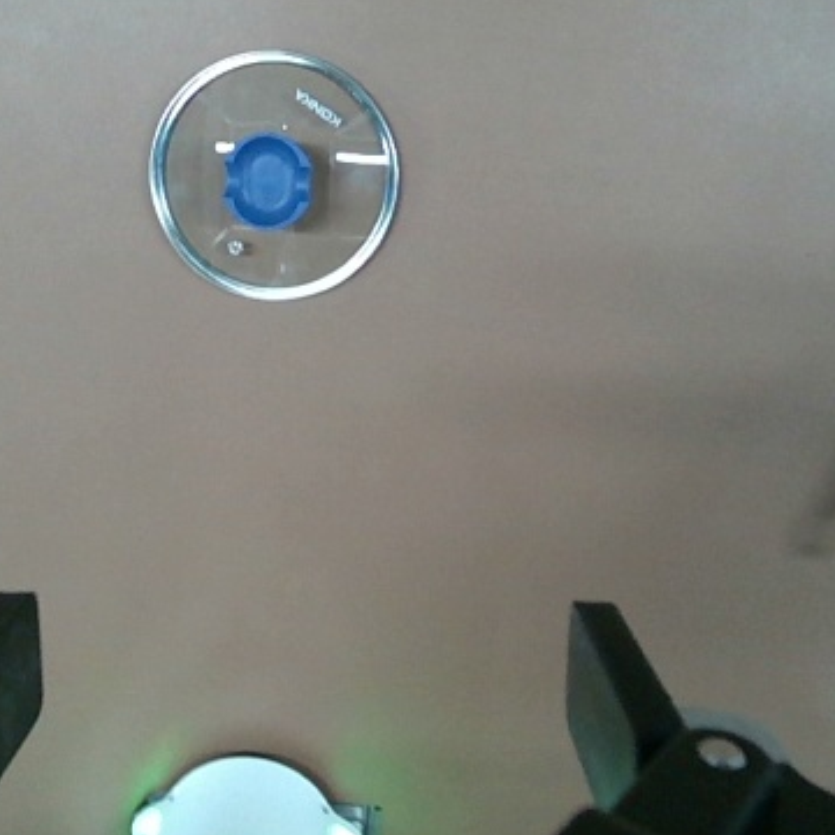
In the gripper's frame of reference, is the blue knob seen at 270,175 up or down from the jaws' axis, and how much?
11.4 cm up
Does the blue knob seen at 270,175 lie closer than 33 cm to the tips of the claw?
no
